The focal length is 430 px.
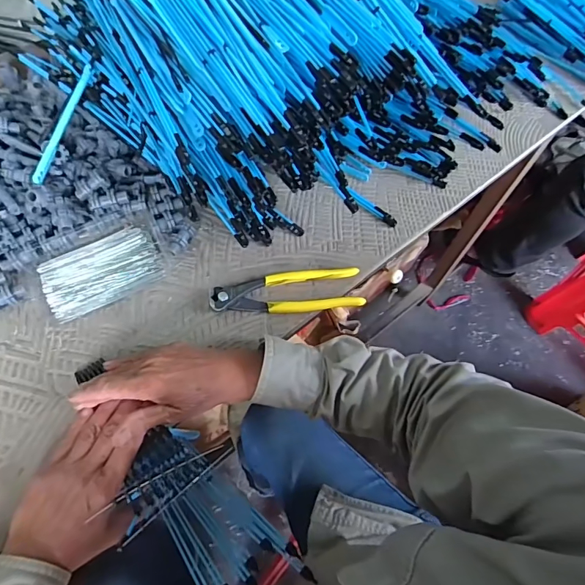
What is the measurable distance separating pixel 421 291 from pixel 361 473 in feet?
2.294

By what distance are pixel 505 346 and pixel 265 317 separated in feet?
3.303

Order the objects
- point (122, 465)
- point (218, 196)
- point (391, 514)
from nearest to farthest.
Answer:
point (122, 465)
point (218, 196)
point (391, 514)

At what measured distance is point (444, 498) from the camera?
0.300 meters

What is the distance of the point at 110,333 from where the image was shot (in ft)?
1.489

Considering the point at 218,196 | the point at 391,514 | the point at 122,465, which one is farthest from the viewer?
the point at 391,514

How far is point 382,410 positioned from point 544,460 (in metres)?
0.164

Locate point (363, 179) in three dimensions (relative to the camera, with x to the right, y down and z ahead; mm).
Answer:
(92, -147, 560)

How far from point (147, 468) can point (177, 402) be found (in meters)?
0.072

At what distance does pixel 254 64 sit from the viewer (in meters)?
0.421

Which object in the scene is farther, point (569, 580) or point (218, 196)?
point (218, 196)

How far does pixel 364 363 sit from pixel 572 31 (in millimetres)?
635

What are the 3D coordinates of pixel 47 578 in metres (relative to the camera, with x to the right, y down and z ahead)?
(-0.187, 0.218, 0.330)

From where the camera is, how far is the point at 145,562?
518 mm

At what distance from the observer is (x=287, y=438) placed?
0.599 metres

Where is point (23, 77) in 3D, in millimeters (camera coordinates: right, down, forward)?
(-364, -291, 585)

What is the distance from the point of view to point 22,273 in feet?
1.520

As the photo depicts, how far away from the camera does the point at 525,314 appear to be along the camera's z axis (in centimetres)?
131.1

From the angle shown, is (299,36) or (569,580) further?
(299,36)

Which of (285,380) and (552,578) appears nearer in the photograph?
(552,578)

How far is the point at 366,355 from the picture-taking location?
415 millimetres

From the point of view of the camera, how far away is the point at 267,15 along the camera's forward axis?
0.419 m

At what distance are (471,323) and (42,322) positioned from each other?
1.123m
